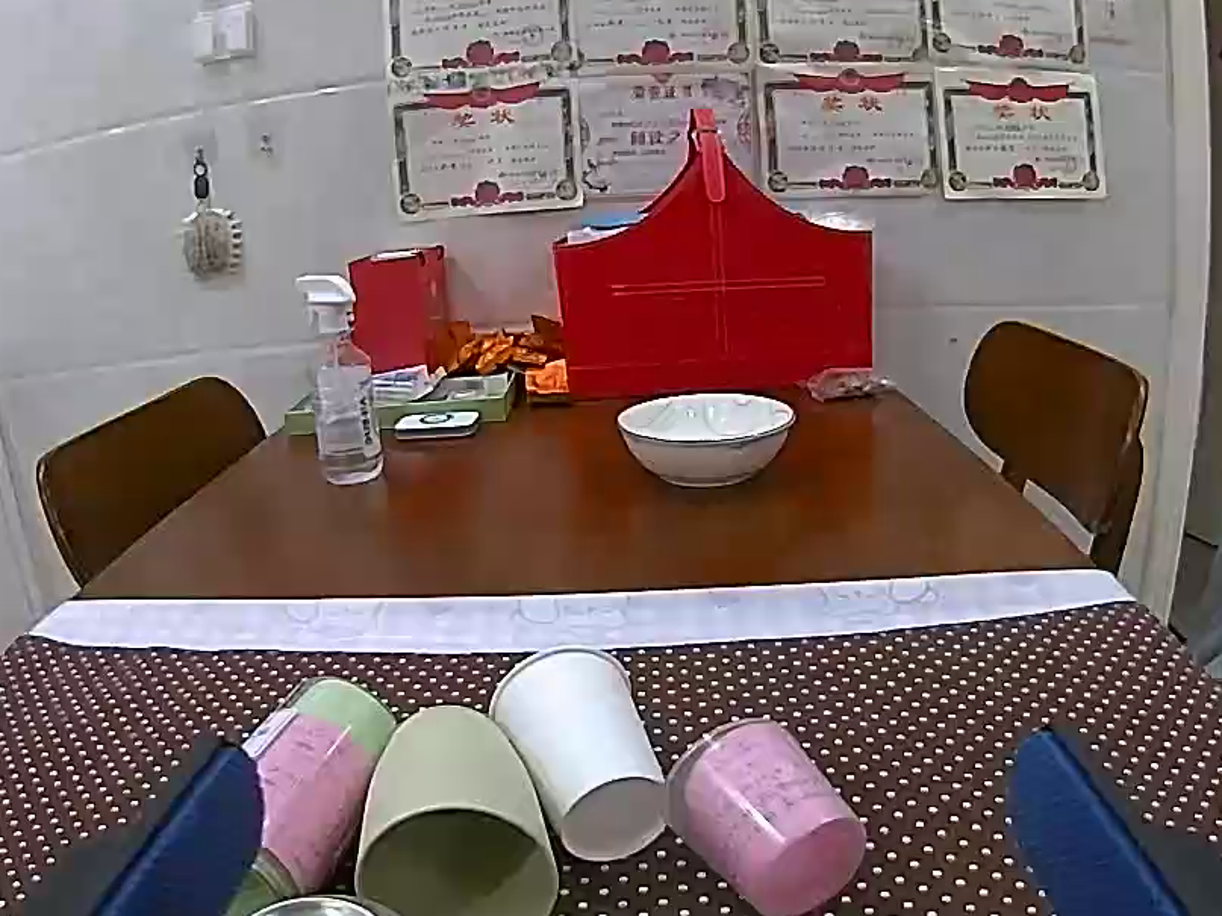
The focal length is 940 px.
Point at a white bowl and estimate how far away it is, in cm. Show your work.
Pixel: (709, 445)
Opposite edges: (624, 439), (785, 439)
Size in the image = 785 − 624 = 161 px
Actual size ≈ 14.7 cm
Distance from the camera = focal length × actual size / size in the image = 940 × 14.7 / 161 = 85.8 cm
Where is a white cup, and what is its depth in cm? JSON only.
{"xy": [567, 704], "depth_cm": 41.7}
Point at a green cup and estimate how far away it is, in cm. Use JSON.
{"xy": [458, 848], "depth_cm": 38.4}
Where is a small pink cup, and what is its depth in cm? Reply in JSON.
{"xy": [751, 800], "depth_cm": 35.5}
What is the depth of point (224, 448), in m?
1.131
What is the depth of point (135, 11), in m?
1.221
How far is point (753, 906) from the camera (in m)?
0.345
